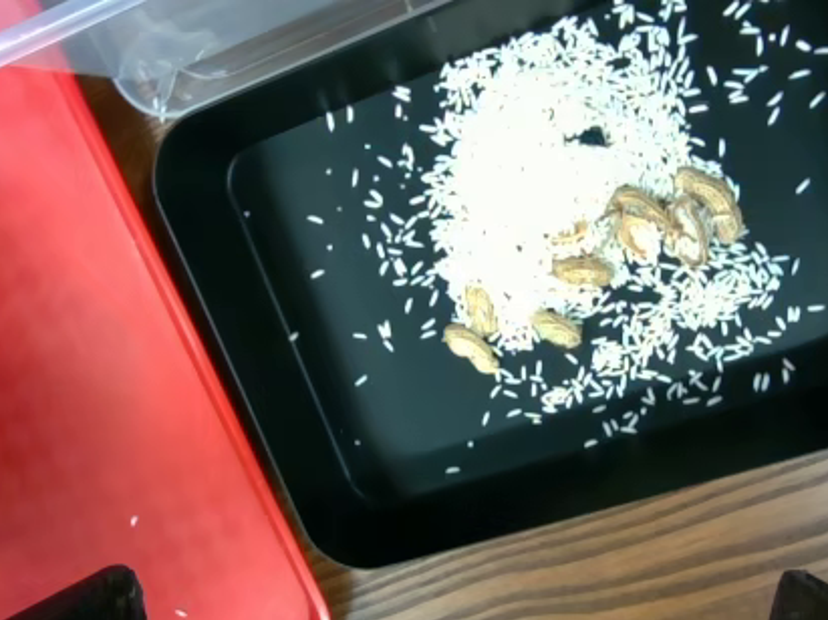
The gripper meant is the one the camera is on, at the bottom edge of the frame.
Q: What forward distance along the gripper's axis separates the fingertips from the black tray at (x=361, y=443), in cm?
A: 17.8 centimeters
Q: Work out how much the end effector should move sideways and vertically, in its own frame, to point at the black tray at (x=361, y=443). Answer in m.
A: Left: 0.043 meters; down: 0.084 meters
